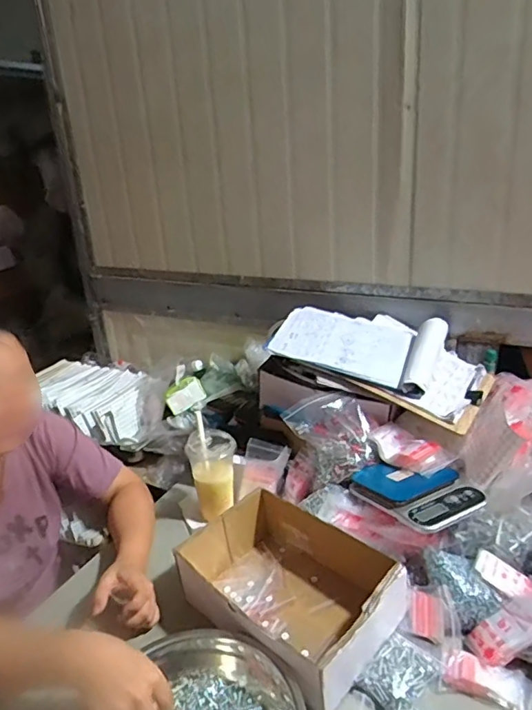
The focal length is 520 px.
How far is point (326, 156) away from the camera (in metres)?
1.11

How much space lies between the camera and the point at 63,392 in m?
1.42

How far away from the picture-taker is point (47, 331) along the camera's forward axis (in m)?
2.36

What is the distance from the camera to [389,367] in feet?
3.35

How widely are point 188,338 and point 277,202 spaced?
477 millimetres

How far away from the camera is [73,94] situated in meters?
1.34

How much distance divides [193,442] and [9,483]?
320 mm

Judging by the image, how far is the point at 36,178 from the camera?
2.56 metres

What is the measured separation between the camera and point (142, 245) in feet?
4.52

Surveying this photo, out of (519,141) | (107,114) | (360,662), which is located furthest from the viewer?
(107,114)

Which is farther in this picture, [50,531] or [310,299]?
[310,299]

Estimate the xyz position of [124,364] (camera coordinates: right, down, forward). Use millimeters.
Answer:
(-434, 31, 1605)

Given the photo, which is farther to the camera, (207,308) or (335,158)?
(207,308)

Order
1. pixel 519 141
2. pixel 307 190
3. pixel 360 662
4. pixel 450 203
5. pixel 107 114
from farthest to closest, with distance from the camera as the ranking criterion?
pixel 107 114, pixel 307 190, pixel 450 203, pixel 519 141, pixel 360 662

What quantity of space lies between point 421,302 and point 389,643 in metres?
0.68

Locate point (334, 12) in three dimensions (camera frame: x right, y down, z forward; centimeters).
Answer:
(13.3, -66.5, 101.8)

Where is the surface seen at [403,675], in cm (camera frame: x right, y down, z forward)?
(17.4, 40.6, 66.3)

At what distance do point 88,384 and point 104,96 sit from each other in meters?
0.75

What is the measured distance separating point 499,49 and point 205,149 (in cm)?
63.5

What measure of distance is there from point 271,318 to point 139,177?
48.3cm

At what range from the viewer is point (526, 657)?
0.68 meters

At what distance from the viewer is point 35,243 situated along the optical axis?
2.56m

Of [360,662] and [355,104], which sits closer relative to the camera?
[360,662]
